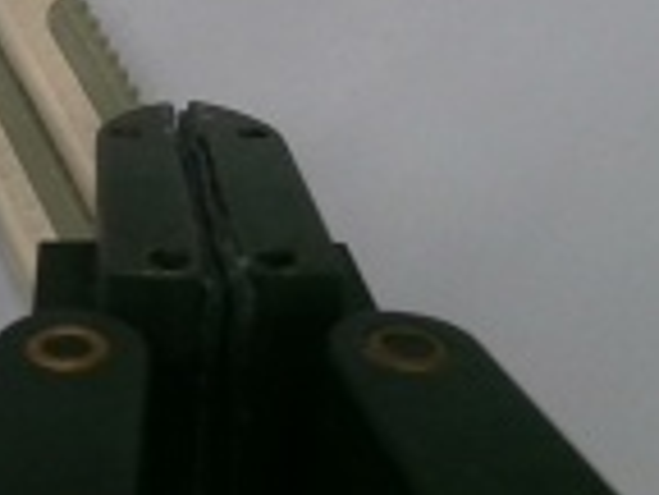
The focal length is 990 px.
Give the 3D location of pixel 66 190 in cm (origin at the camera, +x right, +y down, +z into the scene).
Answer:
(-2.6, -0.6, 9.8)

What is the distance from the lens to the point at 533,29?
0.457ft

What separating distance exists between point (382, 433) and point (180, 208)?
0.03m

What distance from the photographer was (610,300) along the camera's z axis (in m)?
0.13

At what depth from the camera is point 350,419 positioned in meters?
0.07

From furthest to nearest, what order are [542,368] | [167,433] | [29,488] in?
[542,368] > [167,433] > [29,488]

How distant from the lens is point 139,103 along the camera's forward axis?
0.337 ft

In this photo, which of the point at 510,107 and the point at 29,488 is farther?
the point at 510,107

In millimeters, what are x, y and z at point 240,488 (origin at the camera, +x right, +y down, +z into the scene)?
(-7, 19, 80)

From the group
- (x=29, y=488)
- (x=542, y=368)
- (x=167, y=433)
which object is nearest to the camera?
(x=29, y=488)

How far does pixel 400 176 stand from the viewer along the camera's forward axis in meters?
0.13

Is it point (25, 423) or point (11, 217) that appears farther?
point (11, 217)

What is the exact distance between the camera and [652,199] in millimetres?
139

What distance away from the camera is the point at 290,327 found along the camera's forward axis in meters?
0.08

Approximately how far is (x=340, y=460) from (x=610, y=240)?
7.3 cm

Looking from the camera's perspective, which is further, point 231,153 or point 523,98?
point 523,98

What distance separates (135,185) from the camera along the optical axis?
0.279 ft

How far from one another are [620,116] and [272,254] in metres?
0.08

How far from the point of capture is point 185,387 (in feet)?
0.25

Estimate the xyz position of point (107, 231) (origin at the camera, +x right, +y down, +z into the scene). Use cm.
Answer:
(-1.8, -0.1, 7.9)

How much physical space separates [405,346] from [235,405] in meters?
0.01
